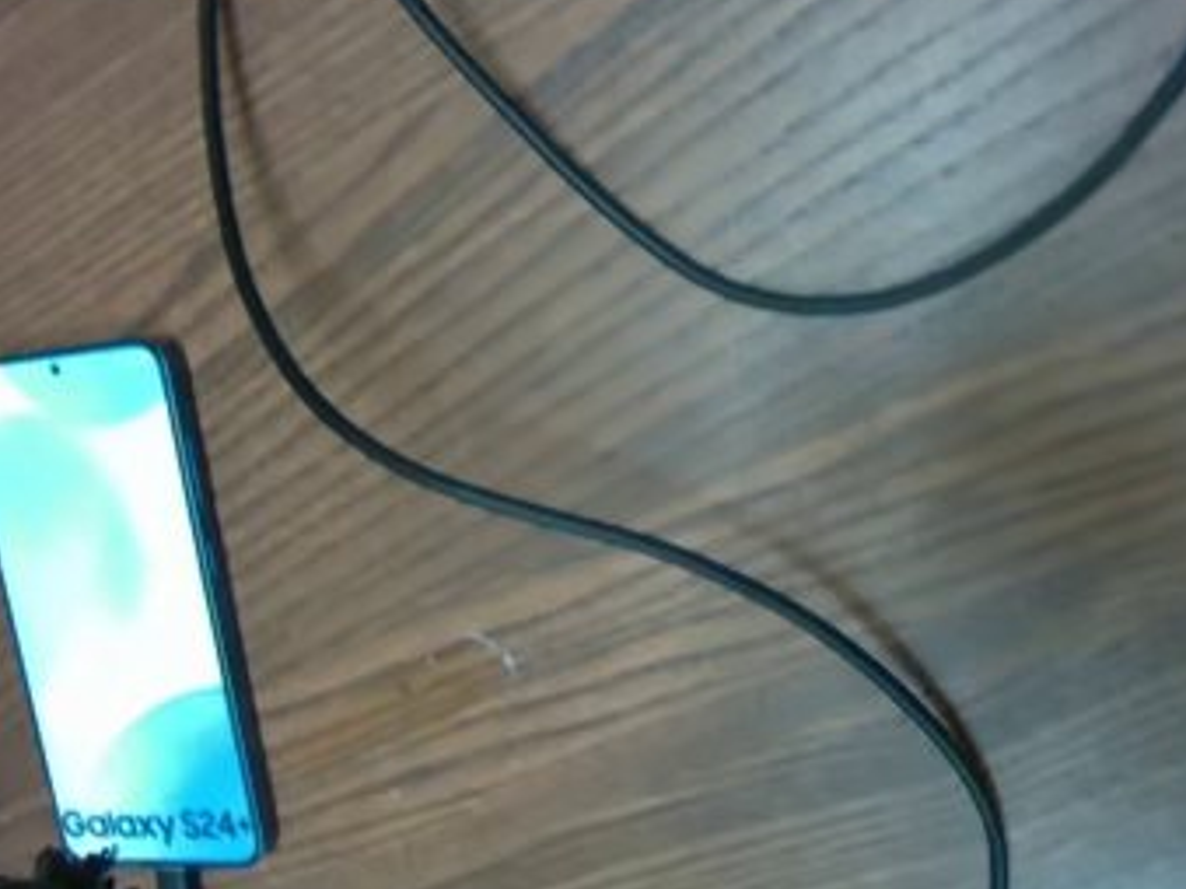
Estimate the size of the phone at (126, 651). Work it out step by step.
Physical size ≈ 15.6 cm
Edges: (67, 352), (169, 864)
Size in pixels = √((169 − 67)² + (864 − 352)²) = 522 px
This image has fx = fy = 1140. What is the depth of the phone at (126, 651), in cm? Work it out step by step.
Depth = focal length × physical size / size in pixels = 1140 × 15.6 / 522 = 34.1 cm
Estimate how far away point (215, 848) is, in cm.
34.1
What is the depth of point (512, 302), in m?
0.29
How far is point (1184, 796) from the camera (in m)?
0.28
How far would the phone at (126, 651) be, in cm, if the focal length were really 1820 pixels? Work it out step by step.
Depth = focal length × physical size / size in pixels = 1820 × 15.6 / 522 = 54.4 cm
